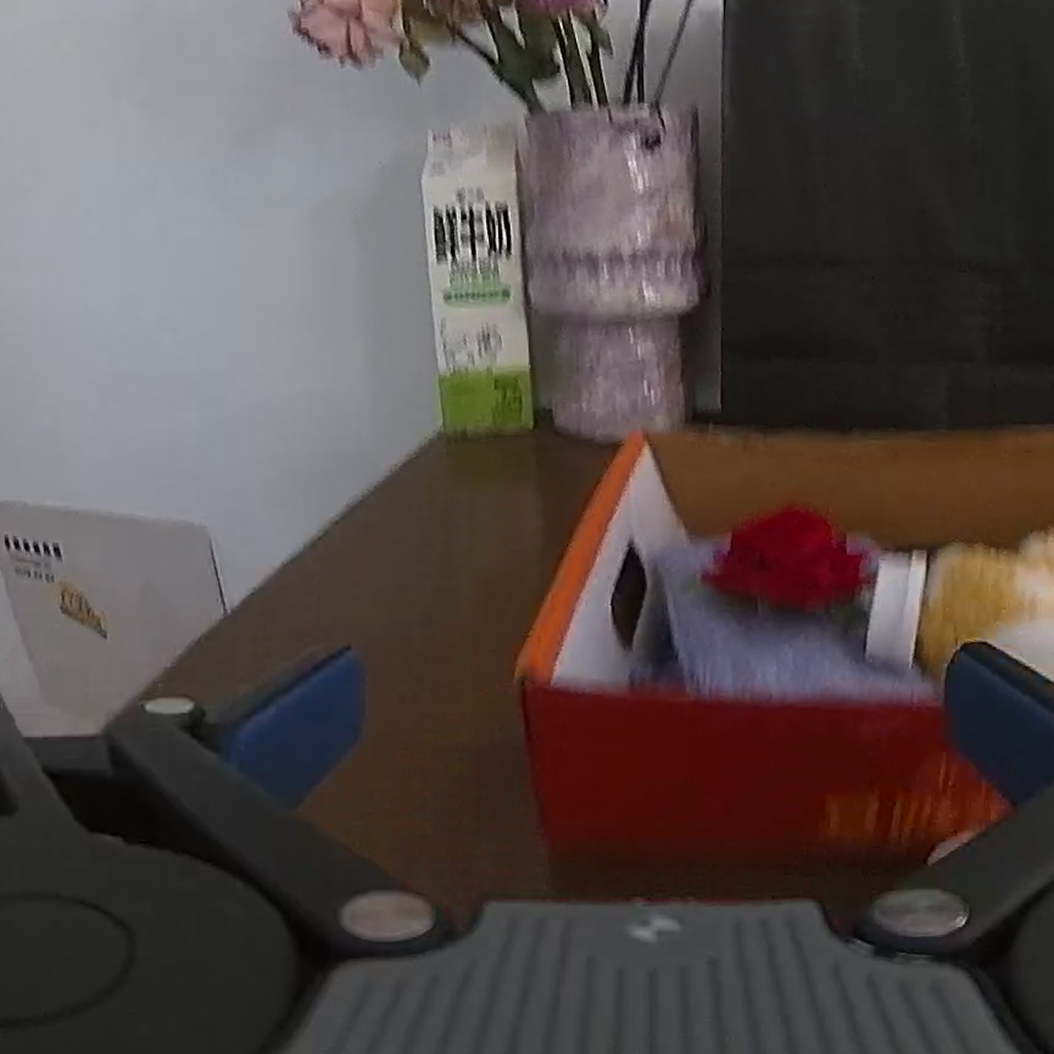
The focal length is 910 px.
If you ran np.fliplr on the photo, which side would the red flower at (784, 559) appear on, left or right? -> left
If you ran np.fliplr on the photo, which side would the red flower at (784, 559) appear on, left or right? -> left
